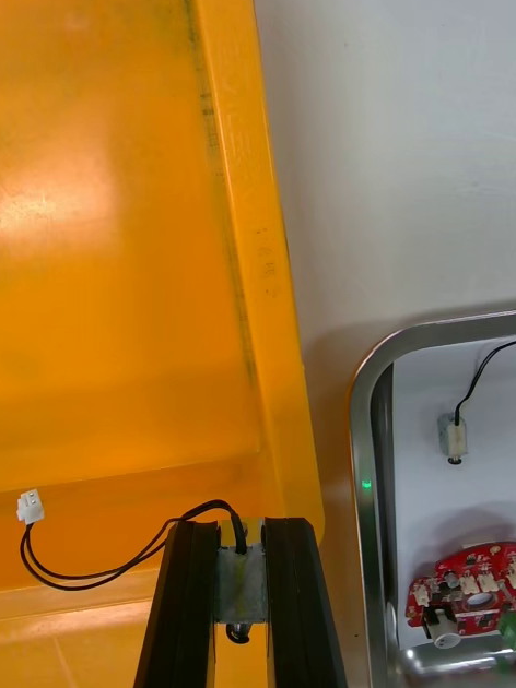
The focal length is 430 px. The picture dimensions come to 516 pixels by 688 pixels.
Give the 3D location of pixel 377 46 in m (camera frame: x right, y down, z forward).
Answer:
(0.052, -0.129, 0.181)

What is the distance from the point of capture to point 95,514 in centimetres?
21.5

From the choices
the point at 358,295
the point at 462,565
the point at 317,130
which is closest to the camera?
the point at 317,130

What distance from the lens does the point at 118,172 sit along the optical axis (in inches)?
7.47

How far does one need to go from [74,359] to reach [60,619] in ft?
0.380

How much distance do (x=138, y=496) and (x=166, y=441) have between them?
1.22 inches

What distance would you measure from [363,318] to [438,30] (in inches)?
5.12

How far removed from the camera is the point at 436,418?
235 mm

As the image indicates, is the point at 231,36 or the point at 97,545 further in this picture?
the point at 97,545

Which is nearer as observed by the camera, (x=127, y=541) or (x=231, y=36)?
(x=231, y=36)

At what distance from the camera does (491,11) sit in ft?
0.588

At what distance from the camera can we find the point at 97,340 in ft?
0.701

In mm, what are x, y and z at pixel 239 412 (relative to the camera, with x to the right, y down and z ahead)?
(-10, 36, 230)

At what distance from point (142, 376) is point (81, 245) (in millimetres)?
71

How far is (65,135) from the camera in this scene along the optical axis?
0.604 ft

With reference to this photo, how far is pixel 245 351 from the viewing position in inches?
8.65

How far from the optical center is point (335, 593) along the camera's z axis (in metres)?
0.273
